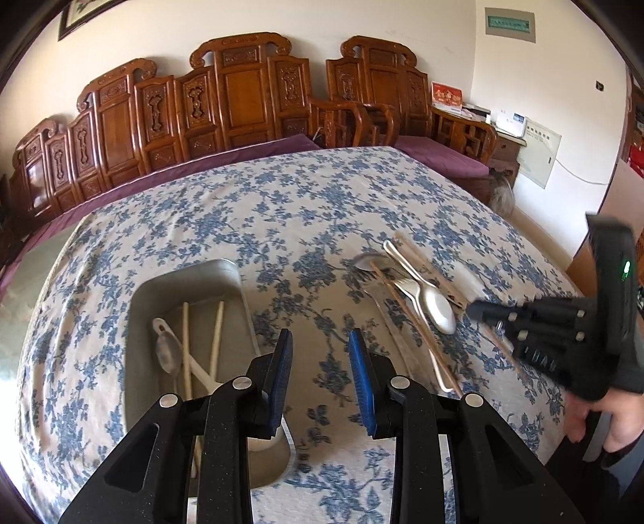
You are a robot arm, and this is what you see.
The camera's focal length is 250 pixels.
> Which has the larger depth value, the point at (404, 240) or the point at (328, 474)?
The point at (404, 240).
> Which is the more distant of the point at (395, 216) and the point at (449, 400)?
The point at (395, 216).
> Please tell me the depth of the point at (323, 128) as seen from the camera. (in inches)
39.2 in.
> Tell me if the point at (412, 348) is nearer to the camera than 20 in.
Yes.
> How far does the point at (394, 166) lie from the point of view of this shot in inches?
22.7 in.
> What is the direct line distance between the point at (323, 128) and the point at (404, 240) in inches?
35.4 in.
